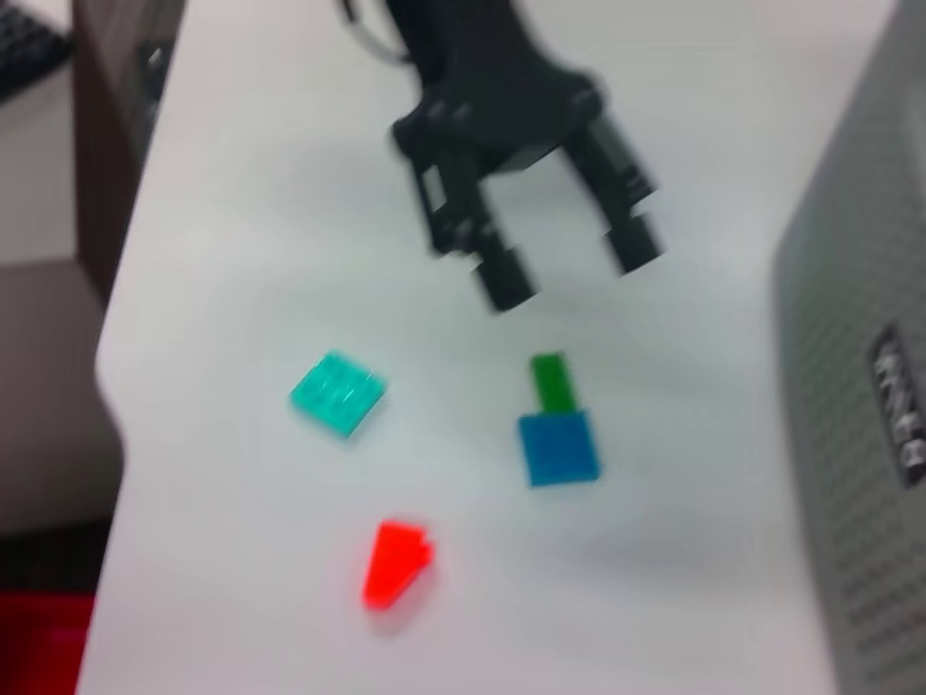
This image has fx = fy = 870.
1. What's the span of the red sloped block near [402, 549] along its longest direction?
about 3.2 cm
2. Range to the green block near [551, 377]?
about 41.7 cm
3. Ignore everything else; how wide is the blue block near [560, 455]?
about 3.1 cm
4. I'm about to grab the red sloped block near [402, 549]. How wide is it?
about 1.9 cm
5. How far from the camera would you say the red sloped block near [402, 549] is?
about 35.5 cm
